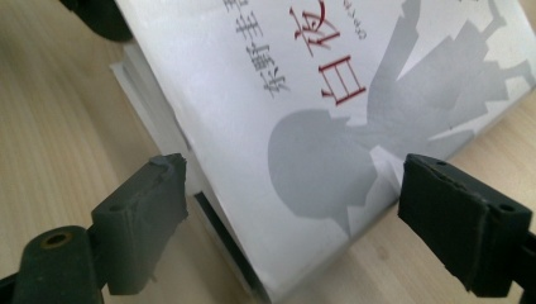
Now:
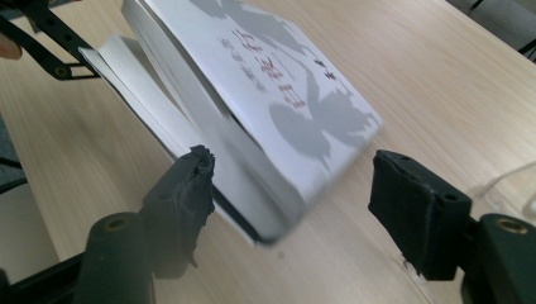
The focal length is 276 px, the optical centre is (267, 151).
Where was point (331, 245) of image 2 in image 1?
hidden
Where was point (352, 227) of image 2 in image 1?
hidden
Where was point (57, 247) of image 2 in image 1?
out of view
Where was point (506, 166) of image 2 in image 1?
out of view
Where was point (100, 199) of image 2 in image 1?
[54, 126]
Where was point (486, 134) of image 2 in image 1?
out of view
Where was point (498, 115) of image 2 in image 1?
out of view
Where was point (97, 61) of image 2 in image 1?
moved
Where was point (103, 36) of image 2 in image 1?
out of view
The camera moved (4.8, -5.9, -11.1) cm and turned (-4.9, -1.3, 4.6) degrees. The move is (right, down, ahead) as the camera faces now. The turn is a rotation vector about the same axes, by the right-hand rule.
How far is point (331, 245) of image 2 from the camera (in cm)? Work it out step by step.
In image 1: hidden, so can't triangulate
Depth by eye ≈ 24.9 cm
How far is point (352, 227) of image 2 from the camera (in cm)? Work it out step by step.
In image 1: hidden, so can't triangulate
Depth by eye ≈ 25.8 cm
